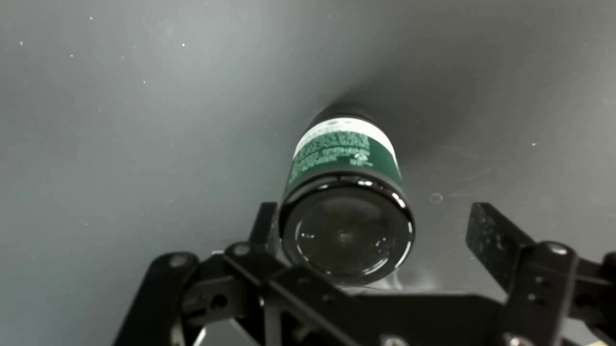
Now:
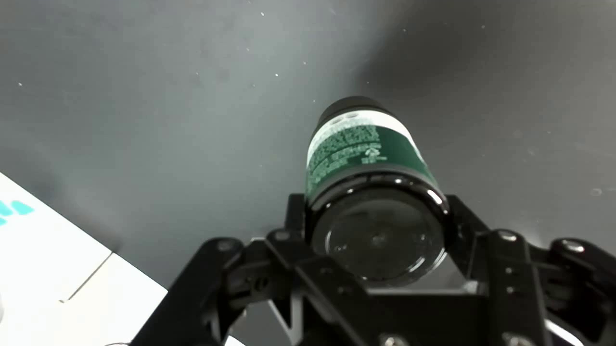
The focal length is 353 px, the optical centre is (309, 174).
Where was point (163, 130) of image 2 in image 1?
out of view
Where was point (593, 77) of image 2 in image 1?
[411, 27]
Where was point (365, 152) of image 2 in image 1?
moved
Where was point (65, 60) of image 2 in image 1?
out of view
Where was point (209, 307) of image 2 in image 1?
on the gripper
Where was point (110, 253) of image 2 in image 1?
out of view
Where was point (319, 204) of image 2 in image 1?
moved
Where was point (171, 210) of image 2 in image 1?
out of view
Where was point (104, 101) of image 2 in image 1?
out of view
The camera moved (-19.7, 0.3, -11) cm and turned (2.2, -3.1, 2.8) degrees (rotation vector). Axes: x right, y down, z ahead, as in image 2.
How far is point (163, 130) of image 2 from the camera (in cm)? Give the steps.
Match in image 1: out of view, so can't triangulate
Depth ≈ 40.4 cm
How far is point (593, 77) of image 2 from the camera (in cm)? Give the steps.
Match in image 1: (411, 27)
Lens distortion: small
With the camera's turn undone = (411, 27) rotated by (-2.2, 3.1, -2.8) degrees = (423, 35)
Shift in x = 423 - 593 = -170 px
Pixels from centre = 423 - 309 = 114 px
Depth = (focal length × move right - pixels from centre × move ahead) / shift = (353 × (-19.7) - 114 × (-11)) / (-170) = (-6954.1 - (-1254)) / (-170) = -5700.1 / (-170) = 33.5 cm
